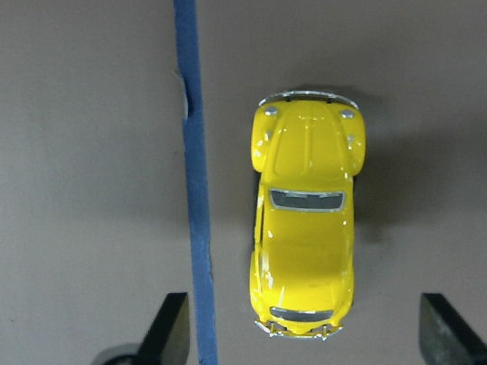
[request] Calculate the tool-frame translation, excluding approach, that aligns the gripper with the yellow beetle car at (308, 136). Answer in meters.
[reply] right: 0.003m, up: 0.064m
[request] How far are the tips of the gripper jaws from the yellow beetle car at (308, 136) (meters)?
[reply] ~0.066m
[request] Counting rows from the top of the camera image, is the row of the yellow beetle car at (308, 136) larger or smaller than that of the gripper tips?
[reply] smaller
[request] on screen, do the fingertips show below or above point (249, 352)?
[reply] above
